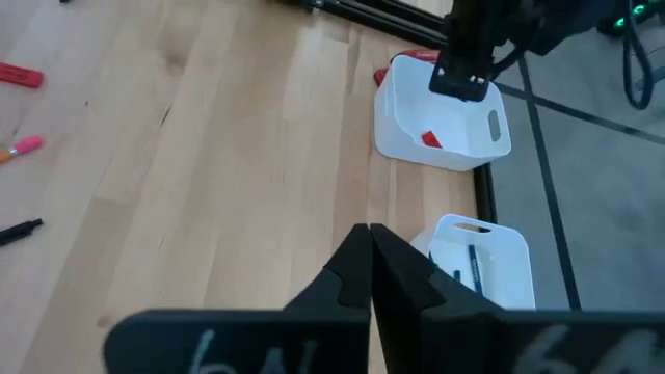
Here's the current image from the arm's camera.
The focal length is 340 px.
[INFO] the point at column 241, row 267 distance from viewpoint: 39.6 centimeters
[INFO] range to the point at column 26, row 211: 34.7 centimeters
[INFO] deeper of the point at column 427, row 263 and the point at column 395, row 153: The point at column 395, row 153
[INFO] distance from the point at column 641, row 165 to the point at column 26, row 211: 312.3 centimeters
